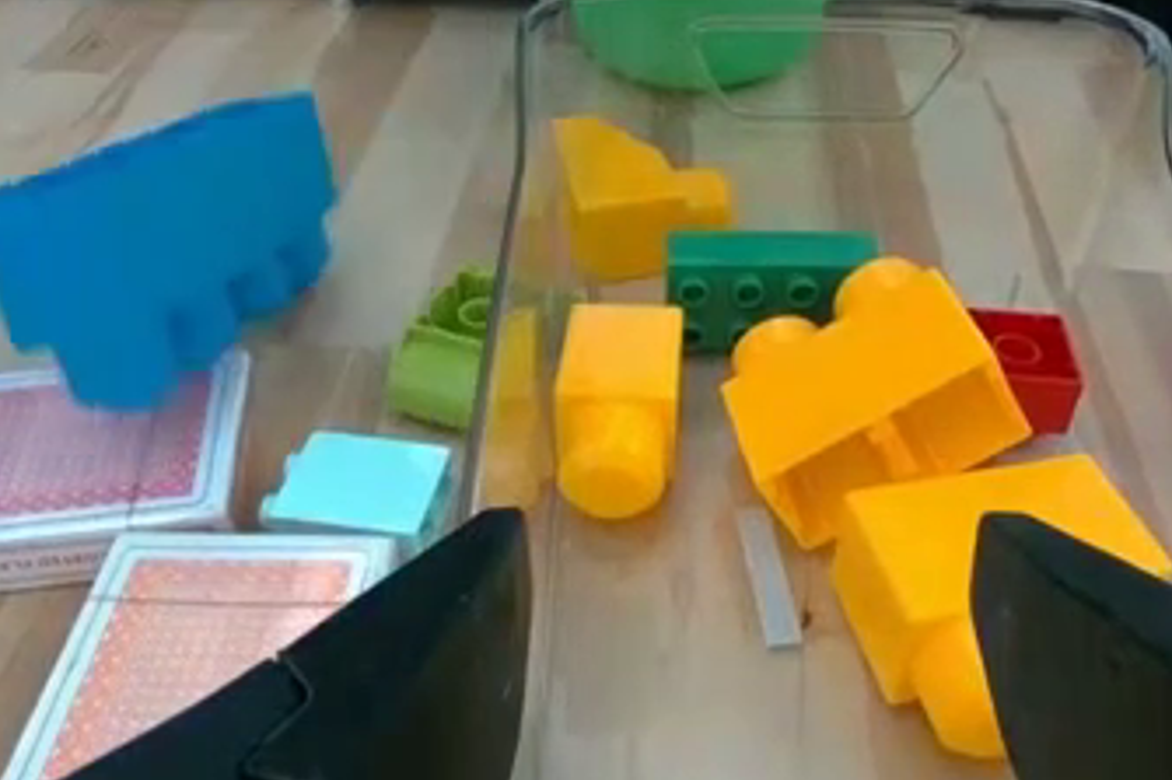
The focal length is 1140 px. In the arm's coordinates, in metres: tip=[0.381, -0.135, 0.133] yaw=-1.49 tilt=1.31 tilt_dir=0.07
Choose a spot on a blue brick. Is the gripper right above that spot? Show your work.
Blue brick: at (152, 246)
Going straight down, the gripper lands: below the image
Gap right in the image ~ -0.139 m
Gap up in the image ~ 0.177 m
Image right, in the arm's axes = (cos(yaw), sin(yaw)) = (cos(-1.49), sin(-1.49)) = (0.081, -0.997)
Image up, in the arm's axes = (-sin(yaw), cos(yaw)) = (0.997, 0.081)
Move = gap right * image right + gap up * image up = -0.139 * (0.081, -0.997) + 0.177 * (0.997, 0.081) = (0.165, 0.153) m
Goal = tip + move = (0.381, -0.135) + (0.165, 0.153) = (0.546, 0.018) m
Length of the move = sqrt(0.165**2 + 0.153**2) = 0.225 m
Lined up (within 0.02 m)? 0.225 >= 0.02, so no
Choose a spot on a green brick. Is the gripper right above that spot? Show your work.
Green brick: at (750, 274)
Going straight down, the gripper lands: below the image
Gap right in the image ~ 0.018 m
Gap up in the image ~ 0.207 m
Image right, in the arm's axes = (cos(yaw), sin(yaw)) = (cos(-1.49), sin(-1.49)) = (0.081, -0.997)
Image up, in the arm's axes = (-sin(yaw), cos(yaw)) = (0.997, 0.081)
Move = gap right * image right + gap up * image up = 0.018 * (0.081, -0.997) + 0.207 * (0.997, 0.081) = (0.208, -0.001) m
Goal = tip + move = (0.381, -0.135) + (0.208, -0.001) = (0.589, -0.136) m
Length of the move = sqrt(0.208**2 + (-0.001)**2) = 0.208 m
Lined up (within 0.02 m)? 0.208 >= 0.02, so no
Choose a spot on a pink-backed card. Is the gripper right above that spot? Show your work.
Pink-backed card: at (12, 477)
Going straight down, the gripper lands: below the image
Gap right in the image ~ -0.170 m
Gap up in the image ~ 0.137 m
Image right, in the arm's axes = (cos(yaw), sin(yaw)) = (cos(-1.49), sin(-1.49)) = (0.081, -0.997)
Image up, in the arm's axes = (-sin(yaw), cos(yaw)) = (0.997, 0.081)
Move = gap right * image right + gap up * image up = -0.170 * (0.081, -0.997) + 0.137 * (0.997, 0.081) = (0.123, 0.181) m
Goal = tip + move = (0.381, -0.135) + (0.123, 0.181) = (0.504, 0.046) m
Length of the move = sqrt(0.123**2 + 0.181**2) = 0.219 m
Lined up (within 0.02 m)? 0.219 >= 0.02, so no
